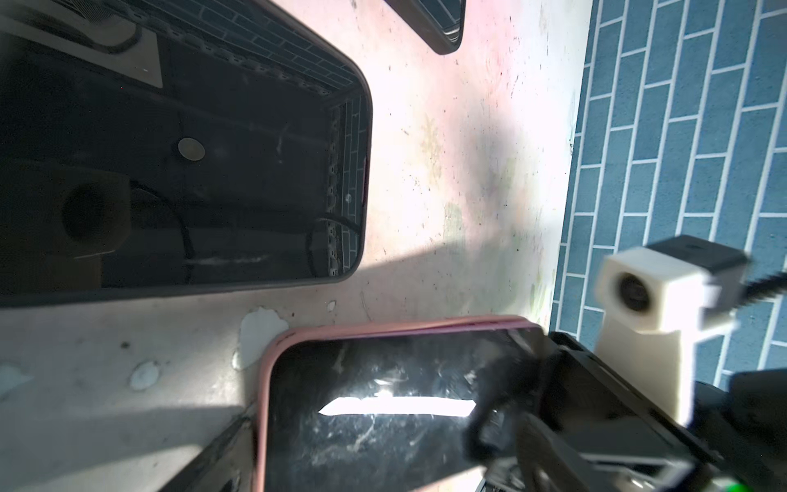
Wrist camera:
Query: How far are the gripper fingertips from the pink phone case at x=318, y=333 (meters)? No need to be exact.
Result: 0.04 m from the fingertips.
